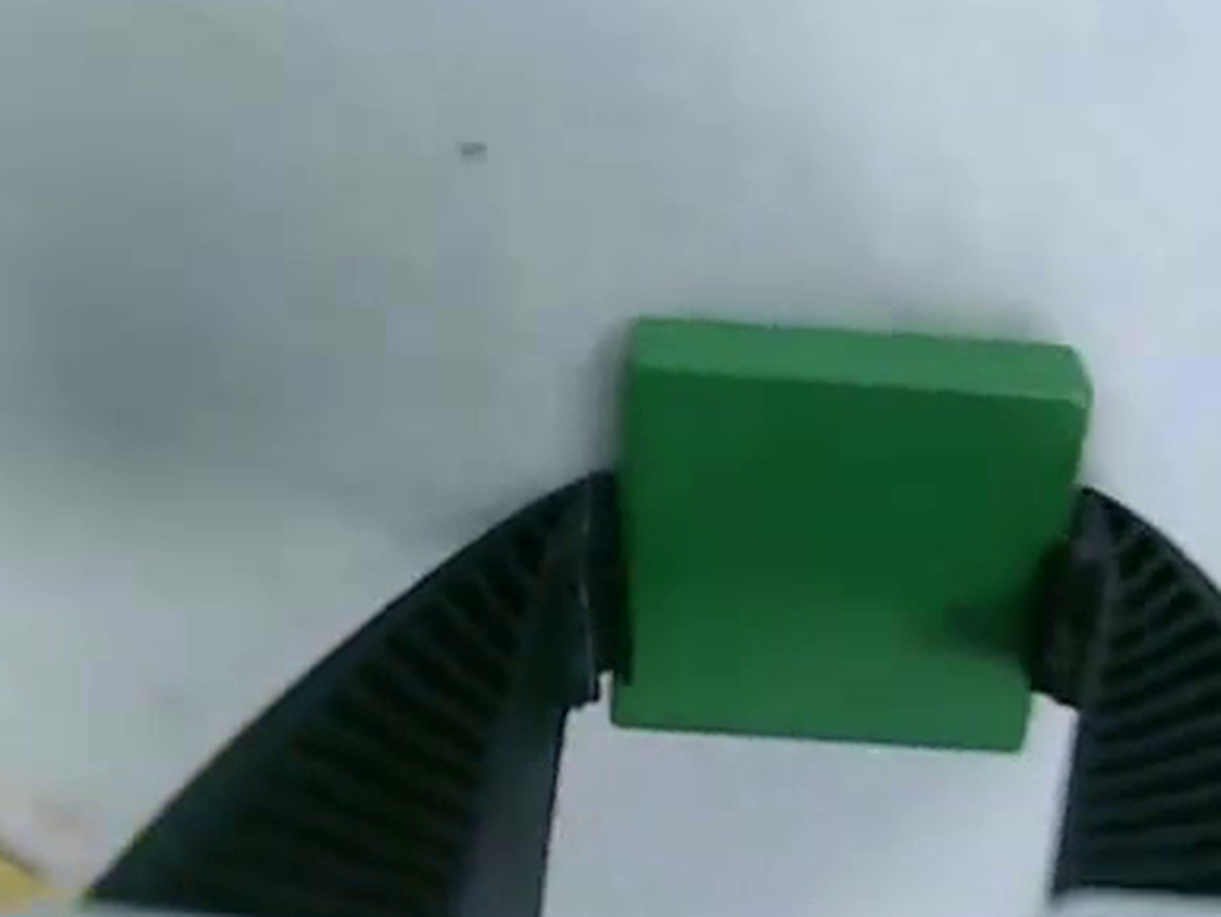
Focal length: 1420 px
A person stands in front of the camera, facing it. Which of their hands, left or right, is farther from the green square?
right
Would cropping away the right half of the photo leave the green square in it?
no
